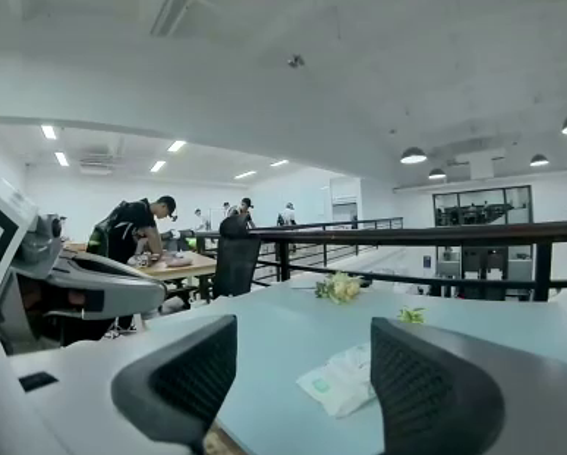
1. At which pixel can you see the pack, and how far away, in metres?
<336, 382>, 0.34 meters
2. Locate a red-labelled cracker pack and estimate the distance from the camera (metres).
Not in frame.
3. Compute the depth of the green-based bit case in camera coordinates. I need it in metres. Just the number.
No green-based bit case visible.
